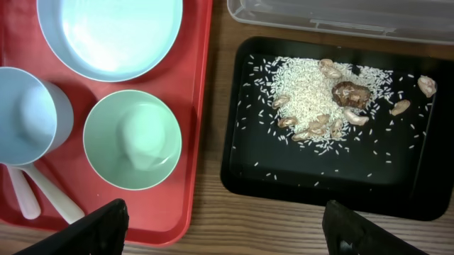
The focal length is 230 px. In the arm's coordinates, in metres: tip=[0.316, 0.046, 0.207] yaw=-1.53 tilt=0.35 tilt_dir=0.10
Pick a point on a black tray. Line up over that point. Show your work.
Black tray: at (406, 190)
Going straight down, the gripper lands at: (228, 142)
Gap right in the image ≈ 0.235 m
Gap up in the image ≈ -0.063 m
Image right, in the arm's axes = (cos(yaw), sin(yaw)) = (cos(-1.53), sin(-1.53)) = (0.041, -0.999)
Image up, in the arm's axes = (-sin(yaw), cos(yaw)) = (0.999, 0.041)
Move = gap right × image right + gap up × image up = 0.235 × (0.041, -0.999) + (-0.063) × (0.999, 0.041) = (-0.053, -0.237) m
Target = tip + move = (0.316, 0.046) + (-0.053, -0.237) = (0.263, -0.191) m
Distance to move = √((-0.053)² + (-0.237)²) = 0.243 m
Already lined up (within 0.02 m)? 0.243 ≥ 0.02, so no
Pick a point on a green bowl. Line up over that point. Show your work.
Green bowl: at (131, 129)
Going straight down, the gripper lands at: (228, 142)
Gap right in the image ≈ -0.133 m
Gap up in the image ≈ 0.012 m
Image right, in the arm's axes = (cos(yaw), sin(yaw)) = (cos(-1.53), sin(-1.53)) = (0.041, -0.999)
Image up, in the arm's axes = (-sin(yaw), cos(yaw)) = (0.999, 0.041)
Move = gap right × image right + gap up × image up = -0.133 × (0.041, -0.999) + 0.012 × (0.999, 0.041) = (0.007, 0.133) m
Target = tip + move = (0.316, 0.046) + (0.007, 0.133) = (0.323, 0.179) m
Distance to move = √(0.007² + 0.133²) = 0.133 m
Already lined up (within 0.02 m)? 0.133 ≥ 0.02, so no
